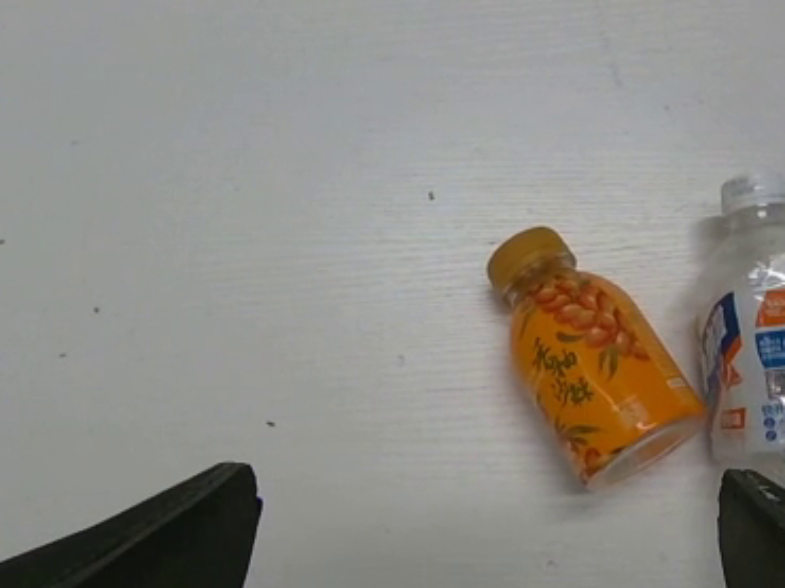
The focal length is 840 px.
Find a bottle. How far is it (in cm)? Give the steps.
Position in the image: (597, 370)
Opposite edges: (525, 384), (641, 314)
Size in the image = √((641 − 525)² + (384 − 314)²) = 135 px
Physical size ≈ 5.9 cm
Depth = focal length × physical size ÷ size in the image = 840 × 5.9 ÷ 135 = 36.7 cm
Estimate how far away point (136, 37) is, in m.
0.425
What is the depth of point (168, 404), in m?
0.405
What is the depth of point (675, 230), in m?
0.425
